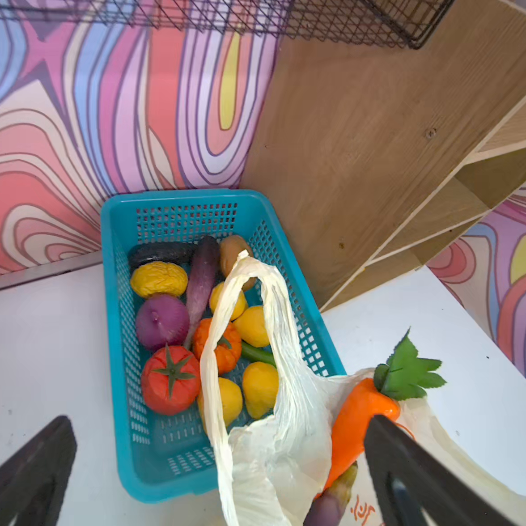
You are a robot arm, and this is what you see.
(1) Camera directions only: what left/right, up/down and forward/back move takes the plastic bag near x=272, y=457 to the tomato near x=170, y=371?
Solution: 0.099 m to the left, then 0.017 m up, then 0.132 m forward.
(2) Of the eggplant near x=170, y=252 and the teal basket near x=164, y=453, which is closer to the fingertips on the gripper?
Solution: The teal basket.
